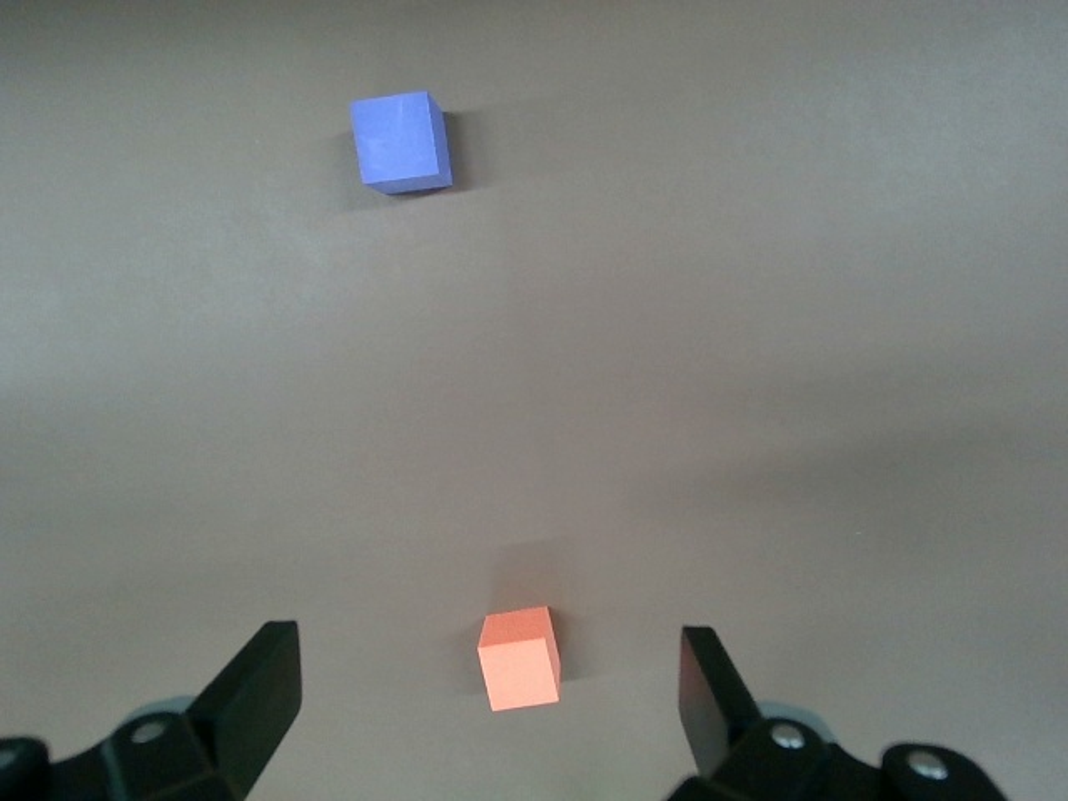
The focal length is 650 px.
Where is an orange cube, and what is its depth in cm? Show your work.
Location: (519, 656)
Opposite edges: (511, 612), (527, 705)
Size in pixels = sqrt((527 - 511)^2 + (705 - 612)^2) = 94 px
True size: about 8.2 cm
Depth = focal length * true size / size in pixels = 650 * 8.2 / 94 = 56.7 cm
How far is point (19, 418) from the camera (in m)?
0.594
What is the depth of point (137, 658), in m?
0.638
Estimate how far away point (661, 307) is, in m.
0.554
